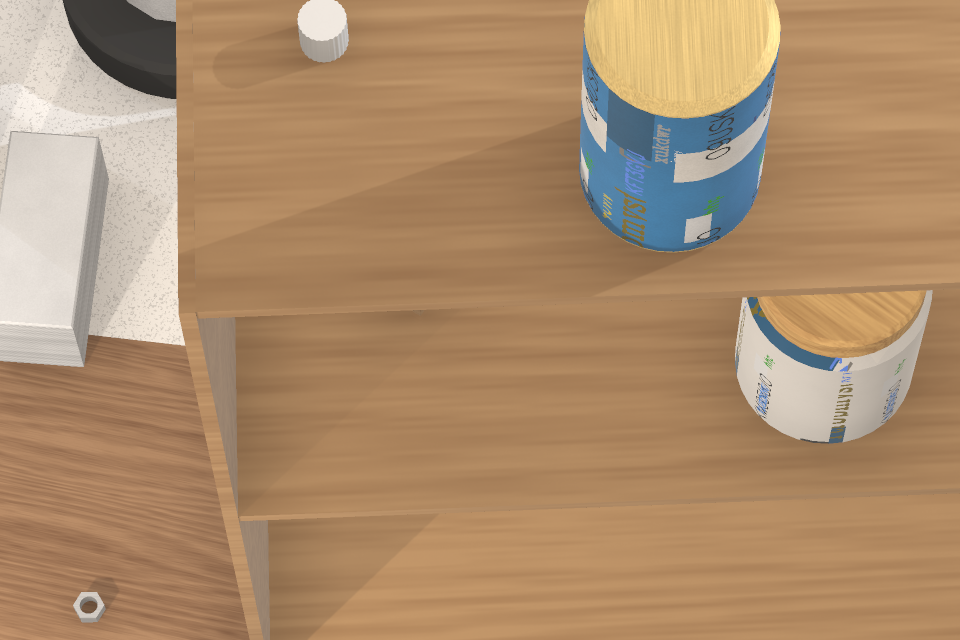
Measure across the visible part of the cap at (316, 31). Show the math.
Real size ≈ 1.8 cm
Edges: (299, 33), (347, 28)
Size in the image = √((347 - 299)² + (33 - 28)²) = 48 px
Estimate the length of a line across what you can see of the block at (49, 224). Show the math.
Real size ≈ 11.1 cm
Edges: (33, 362), (61, 134)
Size in the image = √((61 - 33)² + (362 - 134)²) = 230 px
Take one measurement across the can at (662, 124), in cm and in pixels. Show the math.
Real size ≈ 6.4 cm
Edges: (581, 121), (767, 128)
Size in the image = √((767 - 581)² + (128 - 121)²) = 186 px
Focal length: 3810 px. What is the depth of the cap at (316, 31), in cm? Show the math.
Depth = focal length × real size / size in the image = 3810 × 1.8 / 48 = 142.9 cm
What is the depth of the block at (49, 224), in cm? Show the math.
Depth = focal length × real size / size in the image = 3810 × 11.1 / 230 = 183.9 cm
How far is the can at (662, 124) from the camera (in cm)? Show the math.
Depth = focal length × real size / size in the image = 3810 × 6.4 / 186 = 131.1 cm
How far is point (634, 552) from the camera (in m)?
1.80
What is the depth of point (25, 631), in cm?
179.8
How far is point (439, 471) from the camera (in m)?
1.58
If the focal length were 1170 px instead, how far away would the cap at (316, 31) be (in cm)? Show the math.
Depth = focal length × real size / size in the image = 1170 × 1.8 / 48 = 43.9 cm
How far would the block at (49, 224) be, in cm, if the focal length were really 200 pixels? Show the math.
Depth = focal length × real size / size in the image = 200 × 11.1 / 230 = 9.7 cm
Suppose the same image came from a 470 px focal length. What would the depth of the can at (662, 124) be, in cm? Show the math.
Depth = focal length × real size / size in the image = 470 × 6.4 / 186 = 16.2 cm
